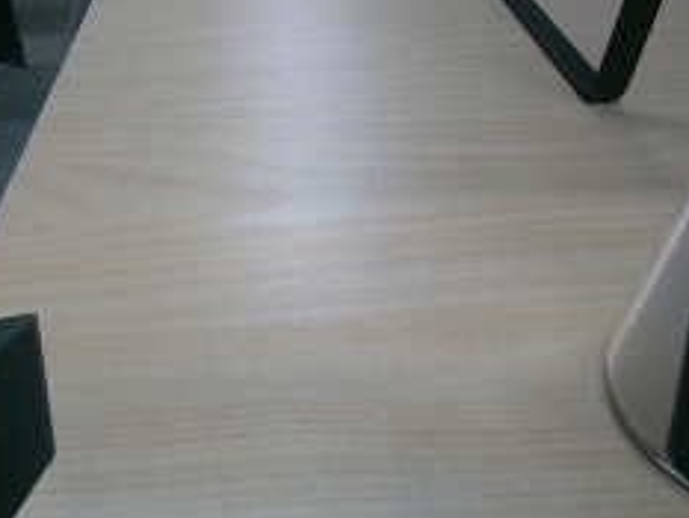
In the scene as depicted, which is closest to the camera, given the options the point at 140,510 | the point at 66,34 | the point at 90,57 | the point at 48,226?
the point at 140,510

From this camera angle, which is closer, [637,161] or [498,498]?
[498,498]

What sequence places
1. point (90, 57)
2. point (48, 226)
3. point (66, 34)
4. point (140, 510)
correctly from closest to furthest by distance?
point (140, 510), point (48, 226), point (90, 57), point (66, 34)

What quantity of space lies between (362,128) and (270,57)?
7.1 cm

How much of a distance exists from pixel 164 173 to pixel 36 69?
147.5 centimetres

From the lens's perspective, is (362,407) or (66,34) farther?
(66,34)

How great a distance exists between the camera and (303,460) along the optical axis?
14.7 centimetres

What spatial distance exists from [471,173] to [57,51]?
158.1 centimetres

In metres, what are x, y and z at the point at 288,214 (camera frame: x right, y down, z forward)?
(-0.019, -0.014, 0.211)

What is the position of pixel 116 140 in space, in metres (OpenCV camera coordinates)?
(-0.086, -0.045, 0.240)

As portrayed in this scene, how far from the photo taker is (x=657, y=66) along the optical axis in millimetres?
309

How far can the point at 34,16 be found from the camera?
1.68m

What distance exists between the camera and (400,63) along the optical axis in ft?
0.97

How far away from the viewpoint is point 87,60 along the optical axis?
285 mm

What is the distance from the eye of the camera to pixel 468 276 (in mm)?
193

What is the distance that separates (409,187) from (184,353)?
0.325ft

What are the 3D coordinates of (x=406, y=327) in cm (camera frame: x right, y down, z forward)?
(1.7, 1.9, 17.8)

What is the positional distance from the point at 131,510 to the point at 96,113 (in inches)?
6.76

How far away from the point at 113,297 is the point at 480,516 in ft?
0.37

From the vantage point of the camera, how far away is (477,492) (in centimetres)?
14.3

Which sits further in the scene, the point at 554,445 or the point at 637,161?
the point at 637,161

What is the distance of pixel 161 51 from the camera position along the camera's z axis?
11.60 inches

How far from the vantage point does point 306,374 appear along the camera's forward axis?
164 millimetres
